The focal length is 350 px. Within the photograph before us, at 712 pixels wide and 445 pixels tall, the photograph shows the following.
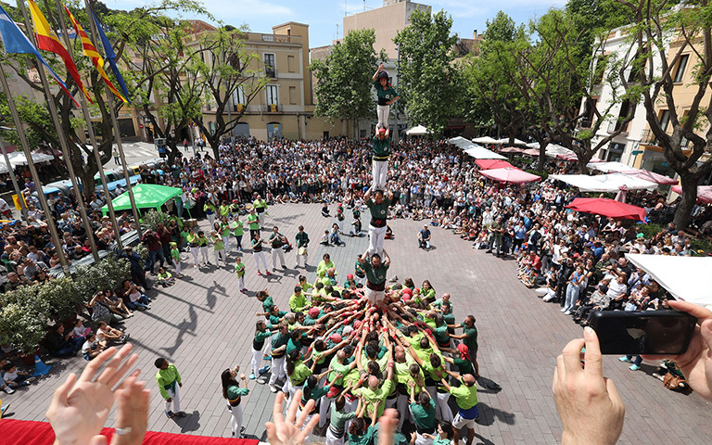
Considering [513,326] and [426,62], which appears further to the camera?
[426,62]

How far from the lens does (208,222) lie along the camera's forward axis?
62.1 feet

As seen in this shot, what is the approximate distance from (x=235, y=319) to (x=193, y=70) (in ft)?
64.5

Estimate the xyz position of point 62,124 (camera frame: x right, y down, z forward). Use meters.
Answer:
(-12.90, -4.30, 15.53)

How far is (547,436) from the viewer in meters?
6.95

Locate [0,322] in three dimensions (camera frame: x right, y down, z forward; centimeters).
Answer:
(-803, 225, 798)

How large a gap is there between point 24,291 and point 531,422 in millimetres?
12295

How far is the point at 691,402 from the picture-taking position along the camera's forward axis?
7.83 meters

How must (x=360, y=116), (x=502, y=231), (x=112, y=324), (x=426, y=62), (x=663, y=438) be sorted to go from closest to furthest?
(x=663, y=438) → (x=112, y=324) → (x=502, y=231) → (x=426, y=62) → (x=360, y=116)

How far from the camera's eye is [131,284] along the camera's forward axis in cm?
1125

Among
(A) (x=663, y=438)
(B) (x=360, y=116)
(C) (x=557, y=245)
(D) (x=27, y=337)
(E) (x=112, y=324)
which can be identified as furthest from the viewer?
(B) (x=360, y=116)

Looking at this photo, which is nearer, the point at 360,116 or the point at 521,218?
the point at 521,218

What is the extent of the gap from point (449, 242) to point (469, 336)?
375 inches

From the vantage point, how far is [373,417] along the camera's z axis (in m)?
6.25

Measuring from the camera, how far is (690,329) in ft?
6.64

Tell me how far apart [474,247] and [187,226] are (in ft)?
44.2

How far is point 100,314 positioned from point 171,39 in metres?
18.5

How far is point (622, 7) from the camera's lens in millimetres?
15531

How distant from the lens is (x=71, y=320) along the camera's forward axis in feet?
31.7

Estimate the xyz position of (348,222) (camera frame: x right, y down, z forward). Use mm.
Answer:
(-438, -26, 19609)

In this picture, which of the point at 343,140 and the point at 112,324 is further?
the point at 343,140

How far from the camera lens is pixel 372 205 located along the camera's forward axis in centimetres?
792

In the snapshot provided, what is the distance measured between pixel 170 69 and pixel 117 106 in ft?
13.9
